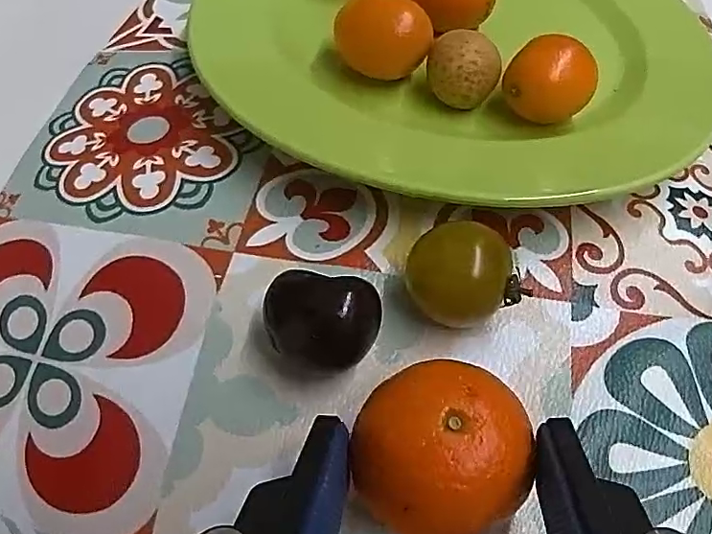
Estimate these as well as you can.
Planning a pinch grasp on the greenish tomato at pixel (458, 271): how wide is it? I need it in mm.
28 millimeters.
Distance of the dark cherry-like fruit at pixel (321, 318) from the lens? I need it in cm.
13 centimeters.
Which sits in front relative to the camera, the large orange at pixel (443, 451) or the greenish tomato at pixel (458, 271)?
The large orange.
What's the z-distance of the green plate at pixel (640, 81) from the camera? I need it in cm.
22 centimeters.
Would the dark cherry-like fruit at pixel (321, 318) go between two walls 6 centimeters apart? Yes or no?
Yes.
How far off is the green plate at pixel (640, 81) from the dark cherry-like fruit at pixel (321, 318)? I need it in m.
0.16 meters.
